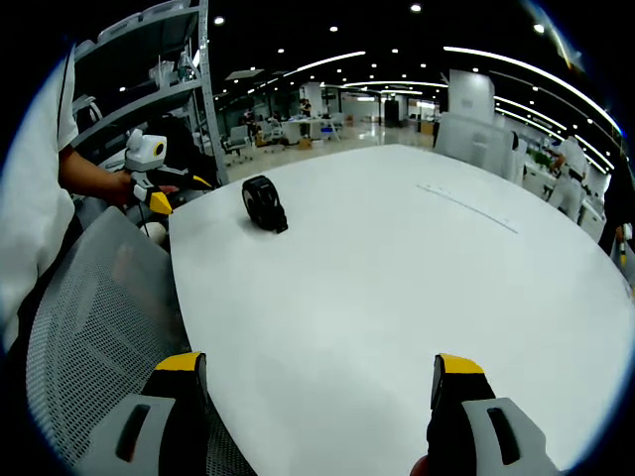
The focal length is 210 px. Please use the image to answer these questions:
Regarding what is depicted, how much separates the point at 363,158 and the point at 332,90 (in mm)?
5922

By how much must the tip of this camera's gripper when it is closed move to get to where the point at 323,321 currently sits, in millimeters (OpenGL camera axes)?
(0, -8, -76)

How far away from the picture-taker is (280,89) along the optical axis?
15.230 feet

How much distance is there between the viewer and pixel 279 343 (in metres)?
0.18

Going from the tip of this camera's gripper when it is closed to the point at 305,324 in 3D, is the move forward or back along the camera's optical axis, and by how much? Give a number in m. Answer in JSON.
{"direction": "forward", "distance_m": 0.075}

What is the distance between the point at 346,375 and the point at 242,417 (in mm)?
98

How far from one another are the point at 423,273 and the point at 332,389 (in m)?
0.17

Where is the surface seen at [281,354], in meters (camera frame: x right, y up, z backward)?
(-0.036, -0.094, -0.175)

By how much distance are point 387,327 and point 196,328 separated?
20.5cm

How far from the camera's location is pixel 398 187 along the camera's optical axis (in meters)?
0.44

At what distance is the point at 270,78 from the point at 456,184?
630.7 centimetres

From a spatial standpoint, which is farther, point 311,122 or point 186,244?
point 311,122

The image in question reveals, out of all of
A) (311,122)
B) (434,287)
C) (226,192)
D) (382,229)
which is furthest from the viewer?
(311,122)

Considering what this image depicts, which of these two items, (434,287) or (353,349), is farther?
(434,287)

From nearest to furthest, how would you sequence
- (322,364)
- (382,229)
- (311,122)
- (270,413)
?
(270,413)
(322,364)
(382,229)
(311,122)

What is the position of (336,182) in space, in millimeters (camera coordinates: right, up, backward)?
(41, 169, -493)

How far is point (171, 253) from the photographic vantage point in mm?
336

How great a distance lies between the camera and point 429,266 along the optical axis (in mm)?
248

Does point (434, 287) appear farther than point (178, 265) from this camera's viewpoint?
No

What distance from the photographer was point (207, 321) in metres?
0.20

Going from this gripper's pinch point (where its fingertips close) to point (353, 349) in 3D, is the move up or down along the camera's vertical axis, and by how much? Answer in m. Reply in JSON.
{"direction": "down", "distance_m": 0.027}

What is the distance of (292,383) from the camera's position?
15.3 centimetres

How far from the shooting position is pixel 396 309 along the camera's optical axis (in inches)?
8.06

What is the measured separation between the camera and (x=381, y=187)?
44.7 cm

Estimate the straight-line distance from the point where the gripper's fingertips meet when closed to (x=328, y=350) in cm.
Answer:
5.9

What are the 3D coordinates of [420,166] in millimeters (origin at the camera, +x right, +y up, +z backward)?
(320, 275, -579)

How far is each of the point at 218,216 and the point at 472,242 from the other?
505 mm
